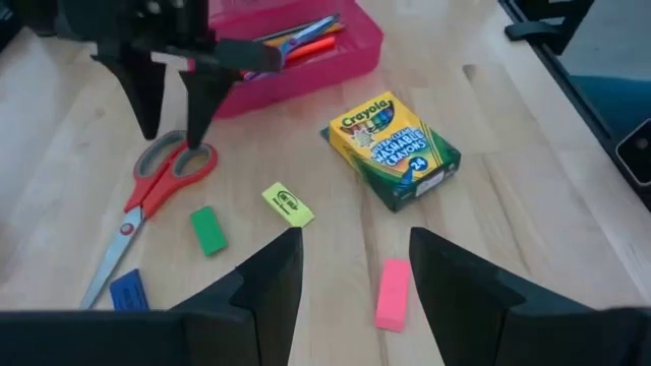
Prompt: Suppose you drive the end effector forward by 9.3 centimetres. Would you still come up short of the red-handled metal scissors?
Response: yes

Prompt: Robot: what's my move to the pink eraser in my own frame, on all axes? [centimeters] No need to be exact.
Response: 4 centimetres to the right, 9 centimetres down, 10 centimetres forward

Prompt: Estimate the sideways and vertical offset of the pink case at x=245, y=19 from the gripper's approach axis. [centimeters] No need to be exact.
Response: 12 centimetres to the left, 11 centimetres up

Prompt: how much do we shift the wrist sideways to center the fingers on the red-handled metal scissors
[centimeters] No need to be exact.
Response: 17 centimetres to the left

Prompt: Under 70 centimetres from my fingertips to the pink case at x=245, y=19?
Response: yes

